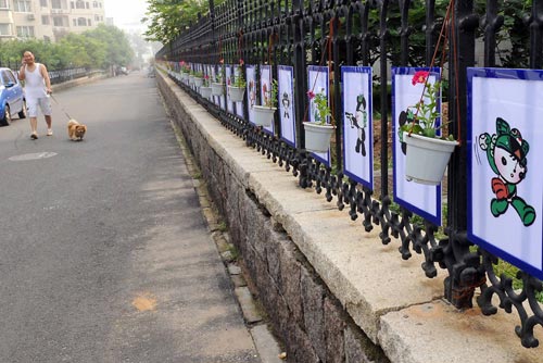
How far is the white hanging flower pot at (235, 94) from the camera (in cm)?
619.1
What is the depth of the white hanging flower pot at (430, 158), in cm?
210.7
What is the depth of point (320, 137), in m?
3.504
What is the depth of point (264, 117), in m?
4.973
